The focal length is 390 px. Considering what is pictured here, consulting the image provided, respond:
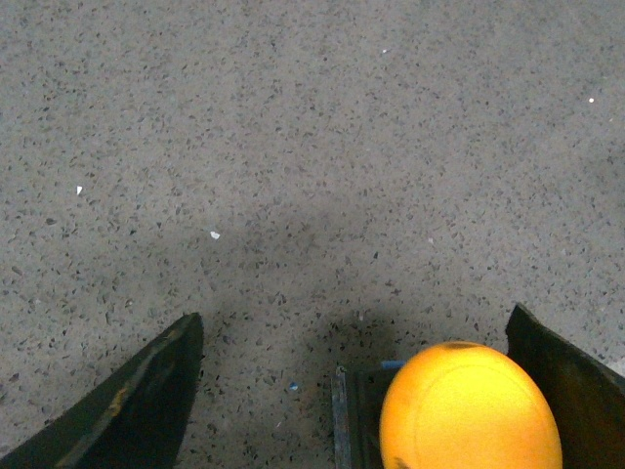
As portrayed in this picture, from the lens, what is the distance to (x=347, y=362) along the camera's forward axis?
0.489 feet

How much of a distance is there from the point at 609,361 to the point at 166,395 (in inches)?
7.35

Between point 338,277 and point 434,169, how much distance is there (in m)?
0.079

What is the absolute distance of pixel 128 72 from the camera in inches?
7.38

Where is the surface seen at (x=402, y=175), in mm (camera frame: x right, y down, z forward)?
(44, -32, 191)

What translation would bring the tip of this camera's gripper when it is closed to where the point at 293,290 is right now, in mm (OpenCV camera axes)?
(-16, -1, 55)

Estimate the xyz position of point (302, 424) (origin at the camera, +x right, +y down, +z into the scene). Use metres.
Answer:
(-0.004, 0.065, 0.138)

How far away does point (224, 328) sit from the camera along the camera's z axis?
146 millimetres

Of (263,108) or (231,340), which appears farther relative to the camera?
(263,108)

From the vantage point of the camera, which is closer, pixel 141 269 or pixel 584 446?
pixel 584 446

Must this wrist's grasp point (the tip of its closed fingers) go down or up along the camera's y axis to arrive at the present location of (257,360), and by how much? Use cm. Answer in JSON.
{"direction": "down", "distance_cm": 2.3}

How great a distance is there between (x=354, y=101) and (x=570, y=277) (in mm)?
138

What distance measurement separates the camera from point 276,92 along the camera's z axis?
19.8 centimetres

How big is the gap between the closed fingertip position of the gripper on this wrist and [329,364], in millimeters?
53

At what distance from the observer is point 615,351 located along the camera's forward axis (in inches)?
6.80

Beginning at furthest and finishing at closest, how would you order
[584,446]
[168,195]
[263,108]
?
[263,108] > [168,195] > [584,446]

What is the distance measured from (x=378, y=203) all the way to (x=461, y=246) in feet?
0.142

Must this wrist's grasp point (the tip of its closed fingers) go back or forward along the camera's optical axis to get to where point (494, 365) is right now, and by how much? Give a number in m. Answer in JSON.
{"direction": "back", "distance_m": 0.021}

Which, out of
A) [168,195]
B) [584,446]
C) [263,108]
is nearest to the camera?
[584,446]

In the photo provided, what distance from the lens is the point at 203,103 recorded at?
0.616ft

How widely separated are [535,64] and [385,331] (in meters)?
0.208

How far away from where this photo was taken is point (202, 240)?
0.158 m

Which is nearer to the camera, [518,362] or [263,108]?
[518,362]

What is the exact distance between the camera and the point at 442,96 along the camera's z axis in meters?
0.219

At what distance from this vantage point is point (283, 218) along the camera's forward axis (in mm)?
169

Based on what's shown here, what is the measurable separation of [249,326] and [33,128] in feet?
0.417

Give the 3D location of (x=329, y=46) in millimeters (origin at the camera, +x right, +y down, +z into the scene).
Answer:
(10, -110, 220)
